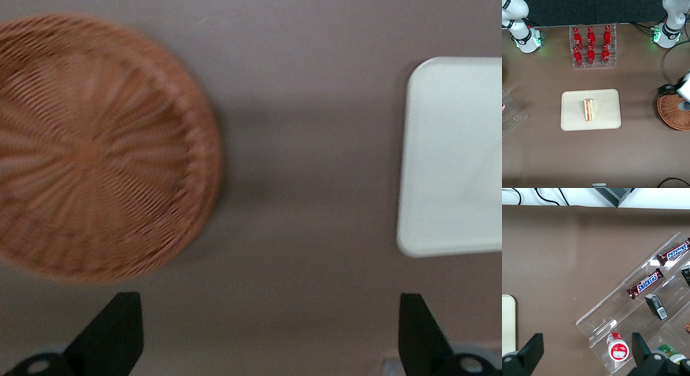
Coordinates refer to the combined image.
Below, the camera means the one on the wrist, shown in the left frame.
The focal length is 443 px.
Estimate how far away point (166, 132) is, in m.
0.502
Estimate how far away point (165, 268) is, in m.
0.565
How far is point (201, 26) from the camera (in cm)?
49.2
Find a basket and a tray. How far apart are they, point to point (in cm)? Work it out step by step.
Basket: pixel (70, 146), depth ≈ 49.5 cm
Tray: pixel (451, 164), depth ≈ 58.5 cm
Difference in the image plane ≈ 45.8 cm
Depth difference = 58.5 − 49.5 = 9.0 cm
Distance = √(difference in the image plane² + depth difference²) = √(45.8² + 9.0²) = 46.7 cm
